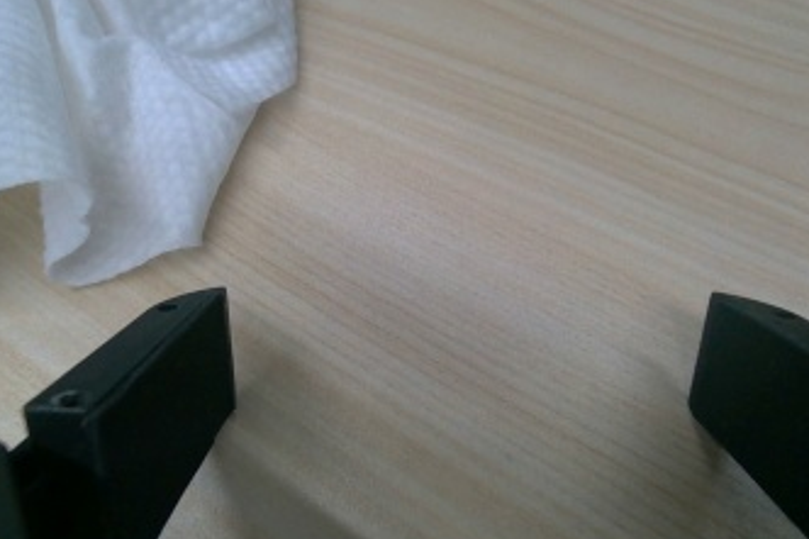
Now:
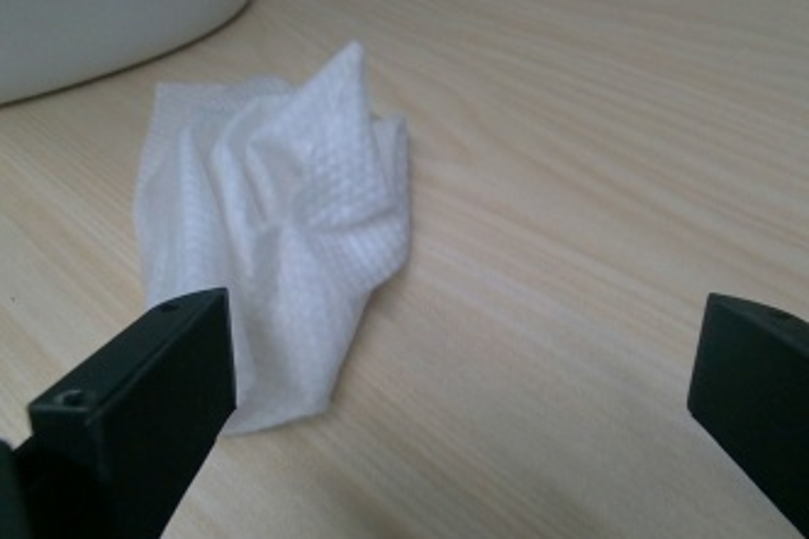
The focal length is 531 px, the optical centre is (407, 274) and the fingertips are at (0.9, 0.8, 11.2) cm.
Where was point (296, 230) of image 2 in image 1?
[148, 45]
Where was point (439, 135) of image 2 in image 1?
out of view
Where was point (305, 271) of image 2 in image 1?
[163, 91]
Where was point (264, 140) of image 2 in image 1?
out of view
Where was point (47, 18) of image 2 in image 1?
out of view
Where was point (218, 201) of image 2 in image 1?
[41, 7]
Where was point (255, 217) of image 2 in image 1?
[93, 28]
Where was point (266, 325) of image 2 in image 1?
[120, 160]
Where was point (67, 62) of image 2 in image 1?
out of view
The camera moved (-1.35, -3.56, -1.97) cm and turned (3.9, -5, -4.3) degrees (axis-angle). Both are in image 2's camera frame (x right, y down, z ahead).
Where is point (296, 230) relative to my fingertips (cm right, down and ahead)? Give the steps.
In image 1: (148, 45)
Lens distortion: small
Without the rotation = (148, 45) rotated by (-3.9, 5, 4.3) degrees = (224, 78)
Shift in y = 78 - 230 = -152 px
Pixels from centre = 78 - 274 = -196 px
Depth = (focal length * move down - pixels from centre * move ahead) / shift = (531 * (-3.56) - (-196) * (-1.97)) / (-152) = (-1890.36 - 386.12) / (-152) = -2276.48 / (-152) = 15.0 cm
Right of the camera = (x - centre x) * depth / focal length = (296 - 407) * 15.0 / 531 = -3.1 cm
Down from the camera = (y - centre y) * depth / focal length = (230 - 274) * 15.0 / 531 = -1.2 cm
From the fingertips = (right, down, depth) - fingertips = (-3.1, -1.2, 15.0) - (0.9, 0.8, 11.2) = (-4.0, -2.0, 3.8) cm
Would closing now pinch that exact spot? no
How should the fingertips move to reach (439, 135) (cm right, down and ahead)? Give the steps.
In image 1: out of view, so can't triangulate
Estimated depth ≈ 18.9 cm
Right of the camera = (x - centre x) * depth / focal length = (439 - 407) * 18.9 / 531 = 1.1 cm
Down from the camera = (y - centre y) * depth / focal length = (135 - 274) * 18.9 / 531 = -4.9 cm
From the fingertips = (right, down, depth) - fingertips = (1.1, -4.9, 18.9) - (0.9, 0.8, 11.2) = (0.2, -5.7, 7.7) cm
Would closing now pinch that exact spot? no
